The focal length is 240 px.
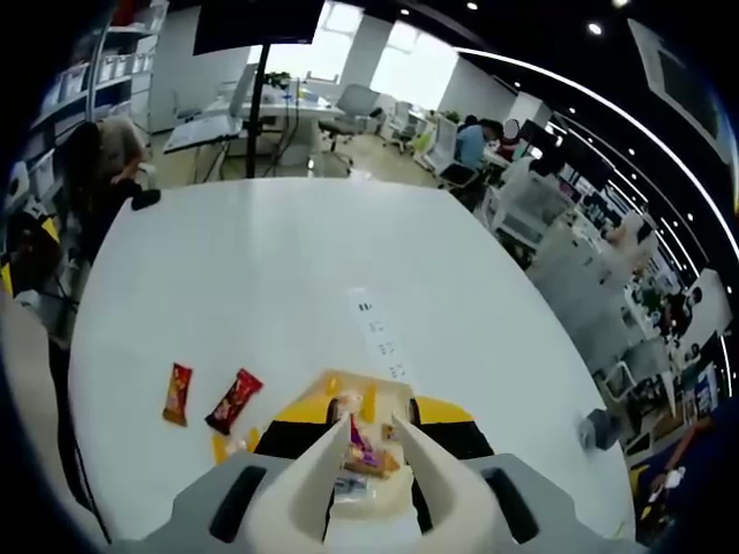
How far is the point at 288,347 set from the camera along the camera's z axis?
333 millimetres

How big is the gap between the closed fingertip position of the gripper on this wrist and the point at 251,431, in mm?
231

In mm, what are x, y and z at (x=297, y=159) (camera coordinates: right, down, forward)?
(-810, -1326, 2256)

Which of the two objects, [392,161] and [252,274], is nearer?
[252,274]

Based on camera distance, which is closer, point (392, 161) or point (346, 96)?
point (346, 96)

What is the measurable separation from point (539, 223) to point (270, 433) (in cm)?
195.3

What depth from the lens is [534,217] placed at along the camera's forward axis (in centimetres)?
148.2

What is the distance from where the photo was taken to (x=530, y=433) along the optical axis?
0.334m

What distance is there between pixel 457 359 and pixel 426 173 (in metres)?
3.565

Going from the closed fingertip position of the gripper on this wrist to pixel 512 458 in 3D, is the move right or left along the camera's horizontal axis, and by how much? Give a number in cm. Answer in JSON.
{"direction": "right", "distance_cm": 3.0}

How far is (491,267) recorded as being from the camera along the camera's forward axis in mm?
657

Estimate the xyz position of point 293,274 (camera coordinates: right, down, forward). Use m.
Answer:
(-0.145, -0.020, 0.426)

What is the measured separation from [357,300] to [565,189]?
2473mm

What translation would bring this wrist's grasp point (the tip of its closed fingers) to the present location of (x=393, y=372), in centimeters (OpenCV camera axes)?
(1.8, 7.9, 23.1)

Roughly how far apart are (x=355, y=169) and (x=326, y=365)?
281.9 cm

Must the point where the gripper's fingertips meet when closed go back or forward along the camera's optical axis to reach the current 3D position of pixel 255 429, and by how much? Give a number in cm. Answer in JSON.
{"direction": "forward", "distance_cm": 10.8}

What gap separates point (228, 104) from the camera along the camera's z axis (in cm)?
131.2

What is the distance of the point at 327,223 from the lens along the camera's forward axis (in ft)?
1.820

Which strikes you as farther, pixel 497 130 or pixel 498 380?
pixel 497 130

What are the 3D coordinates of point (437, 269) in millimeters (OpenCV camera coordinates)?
(149, -37, 564)

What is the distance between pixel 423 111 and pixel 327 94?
1.792m

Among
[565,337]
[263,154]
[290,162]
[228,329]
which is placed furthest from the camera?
[263,154]

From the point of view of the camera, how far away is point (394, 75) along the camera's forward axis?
345.1 cm

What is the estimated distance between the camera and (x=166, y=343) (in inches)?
10.27

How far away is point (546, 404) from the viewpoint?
15.27 inches

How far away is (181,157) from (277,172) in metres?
1.468

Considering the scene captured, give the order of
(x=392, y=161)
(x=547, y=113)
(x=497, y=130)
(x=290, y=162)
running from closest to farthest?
(x=497, y=130), (x=290, y=162), (x=392, y=161), (x=547, y=113)
